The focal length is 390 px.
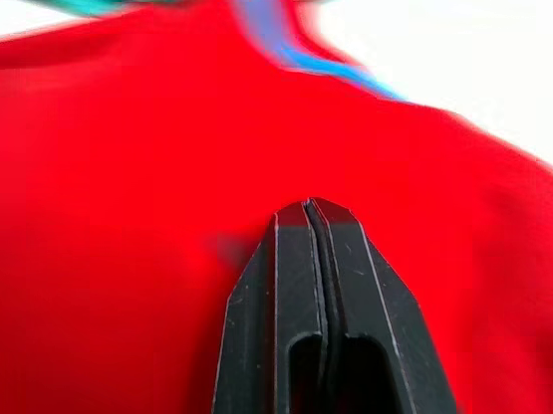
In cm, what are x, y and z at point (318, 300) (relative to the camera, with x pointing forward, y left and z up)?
(6.1, -0.7, -1.4)

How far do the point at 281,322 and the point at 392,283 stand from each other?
20 mm

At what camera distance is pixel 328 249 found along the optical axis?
6.9 centimetres

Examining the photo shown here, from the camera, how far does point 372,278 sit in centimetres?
6.4

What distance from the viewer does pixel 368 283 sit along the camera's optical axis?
6.3 cm

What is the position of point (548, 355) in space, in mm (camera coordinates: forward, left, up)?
(79, -56, -31)

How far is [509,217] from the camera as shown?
0.331 feet

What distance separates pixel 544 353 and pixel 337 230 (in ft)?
0.170

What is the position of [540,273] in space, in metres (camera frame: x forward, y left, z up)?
(0.090, -0.062, -0.015)

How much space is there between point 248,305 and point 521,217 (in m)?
0.078

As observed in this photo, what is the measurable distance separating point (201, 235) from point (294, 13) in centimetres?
11.2

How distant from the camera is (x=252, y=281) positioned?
0.221 feet

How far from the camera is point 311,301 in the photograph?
60mm

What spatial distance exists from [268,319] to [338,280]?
0.042 ft

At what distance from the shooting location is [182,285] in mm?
84

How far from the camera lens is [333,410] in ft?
0.206

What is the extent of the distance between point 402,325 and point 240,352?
0.024 meters

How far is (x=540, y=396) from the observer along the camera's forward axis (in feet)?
0.247
